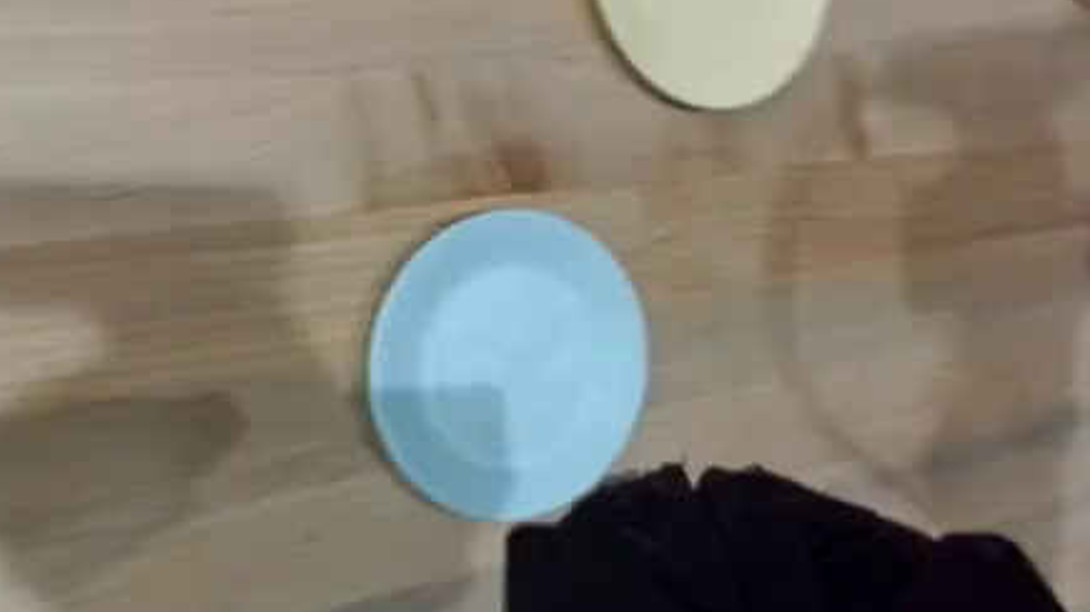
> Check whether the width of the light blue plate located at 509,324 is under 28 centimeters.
Yes
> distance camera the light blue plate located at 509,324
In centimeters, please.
About 34.2 centimeters.
